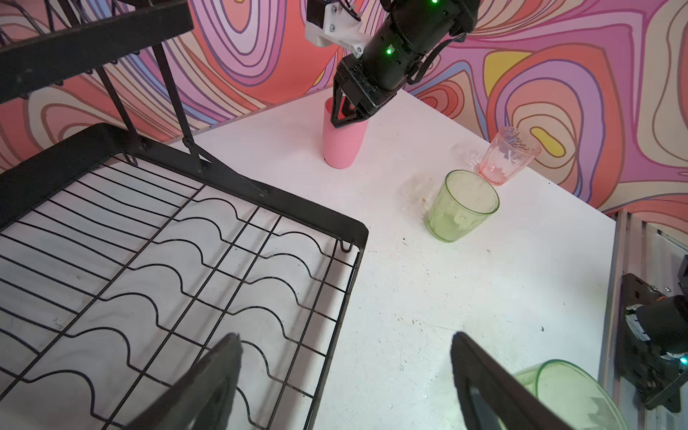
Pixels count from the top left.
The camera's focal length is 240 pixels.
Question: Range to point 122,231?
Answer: Approximately 11.6 inches.

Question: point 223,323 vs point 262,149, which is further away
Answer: Point 262,149.

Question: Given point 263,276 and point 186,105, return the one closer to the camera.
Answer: Point 263,276.

